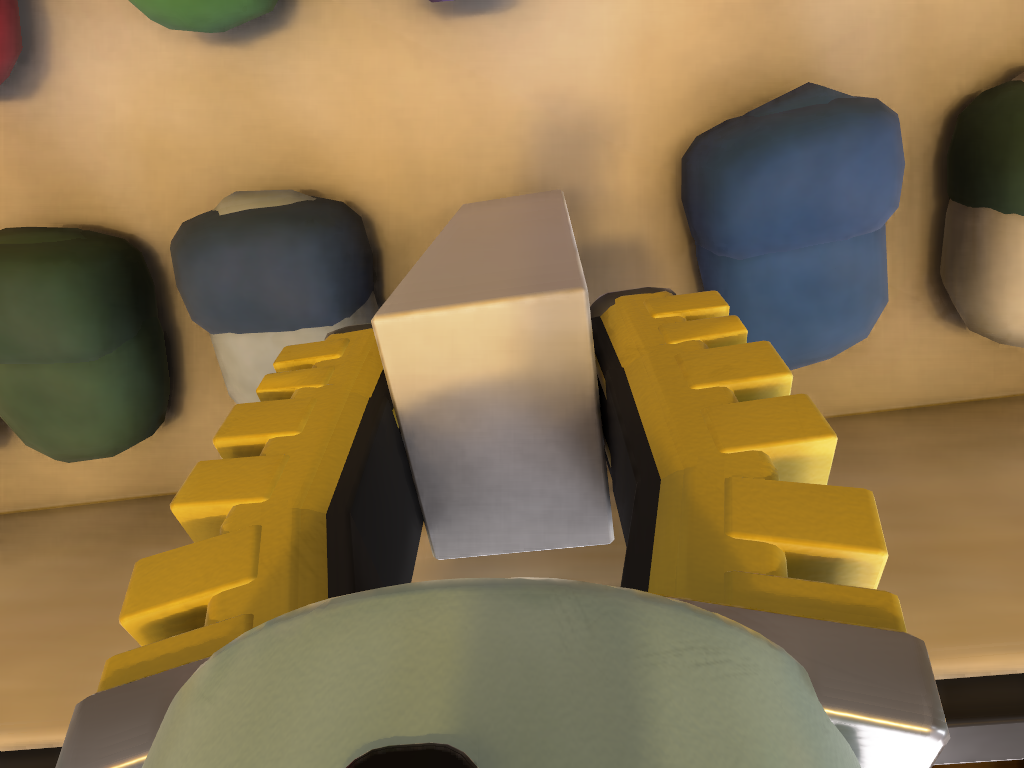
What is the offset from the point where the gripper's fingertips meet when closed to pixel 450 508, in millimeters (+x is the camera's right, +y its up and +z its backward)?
(-10, -19, 8)

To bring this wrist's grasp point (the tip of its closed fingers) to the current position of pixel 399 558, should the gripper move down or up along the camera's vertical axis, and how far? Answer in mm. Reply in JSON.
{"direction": "down", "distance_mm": 25}

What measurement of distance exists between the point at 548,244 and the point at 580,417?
0.041m

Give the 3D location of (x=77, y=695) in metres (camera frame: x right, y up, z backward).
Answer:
(-0.130, -0.093, -0.181)

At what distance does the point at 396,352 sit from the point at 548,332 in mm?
25

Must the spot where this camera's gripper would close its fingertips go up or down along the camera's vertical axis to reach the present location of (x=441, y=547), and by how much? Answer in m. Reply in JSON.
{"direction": "down", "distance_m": 0.027}

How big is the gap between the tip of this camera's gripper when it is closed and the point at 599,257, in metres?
0.129

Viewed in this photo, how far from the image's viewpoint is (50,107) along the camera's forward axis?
8.45 inches

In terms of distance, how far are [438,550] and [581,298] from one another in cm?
5.5

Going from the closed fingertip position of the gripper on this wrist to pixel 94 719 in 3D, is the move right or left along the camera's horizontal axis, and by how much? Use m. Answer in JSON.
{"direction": "left", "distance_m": 0.039}

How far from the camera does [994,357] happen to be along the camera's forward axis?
0.795 ft

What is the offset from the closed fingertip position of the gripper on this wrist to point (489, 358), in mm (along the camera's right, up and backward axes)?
(-3, 8, 21)

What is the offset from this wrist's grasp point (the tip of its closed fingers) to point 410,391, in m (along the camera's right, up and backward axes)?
(-0.016, 0.003, 0.018)

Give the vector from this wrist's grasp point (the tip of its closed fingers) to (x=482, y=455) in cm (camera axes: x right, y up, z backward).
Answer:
(-0.4, -0.8, 1.3)

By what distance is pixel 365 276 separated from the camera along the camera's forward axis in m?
0.210

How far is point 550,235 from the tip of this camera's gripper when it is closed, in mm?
40

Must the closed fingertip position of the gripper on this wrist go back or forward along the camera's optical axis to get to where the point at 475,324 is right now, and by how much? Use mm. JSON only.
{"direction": "back", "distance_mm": 23}

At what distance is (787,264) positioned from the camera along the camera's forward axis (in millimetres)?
184

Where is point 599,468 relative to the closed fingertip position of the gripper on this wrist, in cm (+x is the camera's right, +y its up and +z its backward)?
(1.6, -1.1, 1.3)

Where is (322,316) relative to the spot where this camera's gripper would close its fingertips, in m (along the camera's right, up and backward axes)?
(-0.061, 0.026, -0.077)
